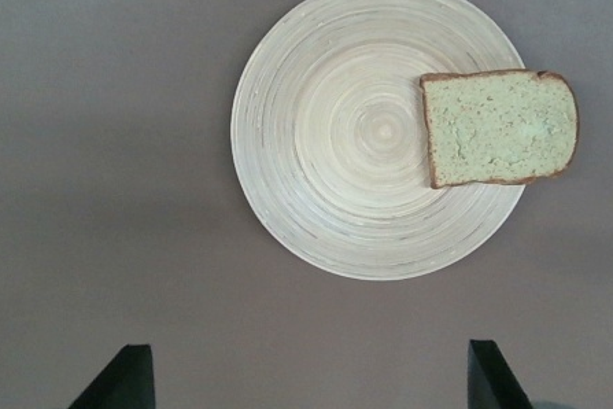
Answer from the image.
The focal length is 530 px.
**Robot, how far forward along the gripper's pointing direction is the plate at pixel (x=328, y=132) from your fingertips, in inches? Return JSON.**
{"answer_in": 15.5}

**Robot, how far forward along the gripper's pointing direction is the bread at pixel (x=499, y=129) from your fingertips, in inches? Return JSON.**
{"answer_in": 13.8}

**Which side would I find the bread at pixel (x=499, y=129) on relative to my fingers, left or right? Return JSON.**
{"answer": "right"}

